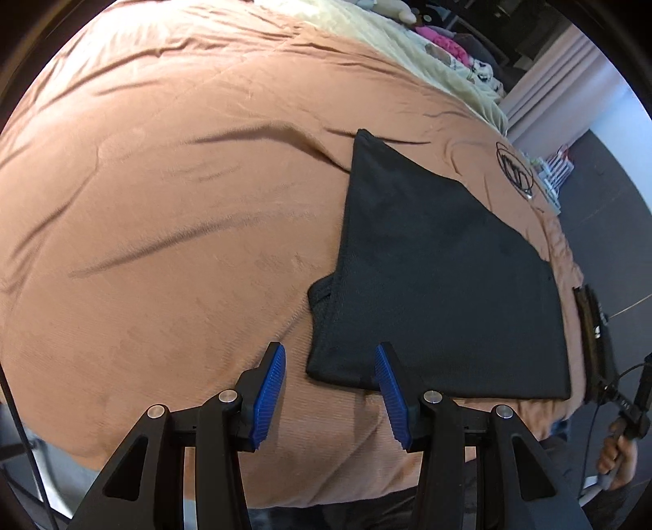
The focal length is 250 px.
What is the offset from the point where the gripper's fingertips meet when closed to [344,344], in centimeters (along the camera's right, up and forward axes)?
(1.0, -0.5, 2.4)

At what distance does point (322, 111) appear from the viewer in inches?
11.49

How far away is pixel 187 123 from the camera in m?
0.190

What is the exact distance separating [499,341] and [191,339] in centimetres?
27.9

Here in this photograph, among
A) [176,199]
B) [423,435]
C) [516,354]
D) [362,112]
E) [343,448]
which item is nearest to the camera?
[423,435]

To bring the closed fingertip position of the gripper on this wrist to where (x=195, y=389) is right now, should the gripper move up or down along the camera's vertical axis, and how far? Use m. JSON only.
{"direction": "down", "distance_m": 0.023}

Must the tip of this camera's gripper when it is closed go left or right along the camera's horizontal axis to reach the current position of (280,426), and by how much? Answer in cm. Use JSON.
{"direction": "left", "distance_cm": 2.6}

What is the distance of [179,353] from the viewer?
0.383 ft

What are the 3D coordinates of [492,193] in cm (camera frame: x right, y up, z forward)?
(34.6, 18.6, 42.3)

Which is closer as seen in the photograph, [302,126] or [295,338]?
[295,338]

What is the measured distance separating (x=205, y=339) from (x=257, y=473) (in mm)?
82

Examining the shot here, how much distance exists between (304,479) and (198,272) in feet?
0.457

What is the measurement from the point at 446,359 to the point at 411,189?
7.54 inches

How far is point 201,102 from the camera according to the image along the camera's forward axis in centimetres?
21.2

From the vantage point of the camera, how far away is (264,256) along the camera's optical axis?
16.6 centimetres

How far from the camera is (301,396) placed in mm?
132

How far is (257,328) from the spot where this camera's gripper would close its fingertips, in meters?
0.044

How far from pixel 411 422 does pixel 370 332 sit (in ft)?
0.323

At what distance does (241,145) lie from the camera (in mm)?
204

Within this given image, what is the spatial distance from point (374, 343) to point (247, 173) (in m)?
0.169

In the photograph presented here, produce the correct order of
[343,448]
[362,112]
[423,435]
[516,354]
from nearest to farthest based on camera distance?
1. [423,435]
2. [343,448]
3. [516,354]
4. [362,112]

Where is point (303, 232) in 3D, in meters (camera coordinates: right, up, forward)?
(-0.019, 0.037, 0.188)

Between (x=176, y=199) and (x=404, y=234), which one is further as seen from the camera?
(x=404, y=234)

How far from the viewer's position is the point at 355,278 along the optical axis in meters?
0.182

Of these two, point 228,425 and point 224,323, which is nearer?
point 228,425

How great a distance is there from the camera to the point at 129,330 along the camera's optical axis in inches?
4.23

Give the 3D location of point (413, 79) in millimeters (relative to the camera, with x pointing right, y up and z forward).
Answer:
(255, 603, 536)
